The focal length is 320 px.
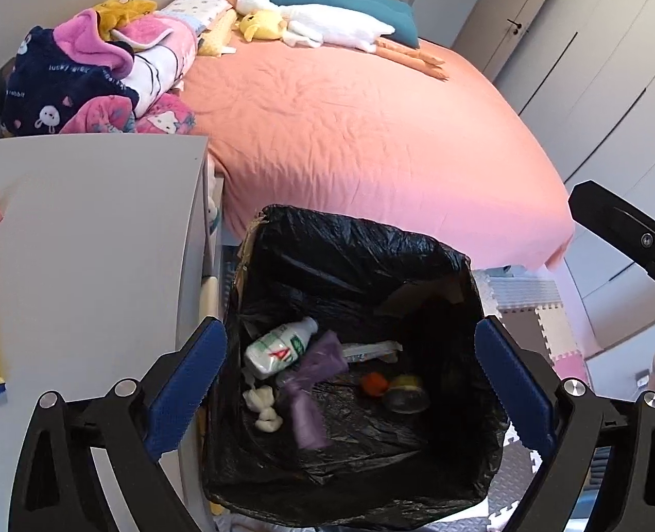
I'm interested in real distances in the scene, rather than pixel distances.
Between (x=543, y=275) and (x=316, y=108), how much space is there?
1.491 m

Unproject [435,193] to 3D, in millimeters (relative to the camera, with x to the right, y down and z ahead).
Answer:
(318, -210, 879)

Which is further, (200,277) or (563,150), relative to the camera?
(563,150)

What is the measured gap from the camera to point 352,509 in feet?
0.863

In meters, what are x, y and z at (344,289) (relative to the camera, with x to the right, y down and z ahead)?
(0.029, 0.040, 0.538)

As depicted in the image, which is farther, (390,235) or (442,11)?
(442,11)

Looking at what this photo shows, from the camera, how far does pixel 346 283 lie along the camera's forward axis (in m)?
0.523

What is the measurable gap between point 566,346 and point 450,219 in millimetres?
1064

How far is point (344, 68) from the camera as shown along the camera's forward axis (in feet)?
3.564

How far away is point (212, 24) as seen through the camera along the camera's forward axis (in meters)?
0.920

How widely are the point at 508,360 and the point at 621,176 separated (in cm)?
200.0

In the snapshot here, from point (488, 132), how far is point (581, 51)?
1.341 metres

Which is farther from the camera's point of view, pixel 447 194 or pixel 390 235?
pixel 447 194

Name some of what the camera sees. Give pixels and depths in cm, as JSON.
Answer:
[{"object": "black bag", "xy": [258, 242], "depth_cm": 42.8}, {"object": "round lid", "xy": [405, 399], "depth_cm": 49.1}, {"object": "purple wrapper", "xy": [309, 422], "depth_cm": 43.9}, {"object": "plush goose", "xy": [330, 29], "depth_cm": 112.9}, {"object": "white bottle", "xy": [279, 348], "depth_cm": 48.6}, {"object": "orange sheet", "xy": [377, 134], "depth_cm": 90.8}]

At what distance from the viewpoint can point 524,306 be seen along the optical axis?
52.10 inches

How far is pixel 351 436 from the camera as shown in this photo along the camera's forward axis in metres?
0.467

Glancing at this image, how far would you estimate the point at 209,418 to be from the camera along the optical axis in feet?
0.875

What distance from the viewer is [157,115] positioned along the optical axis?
1.817ft
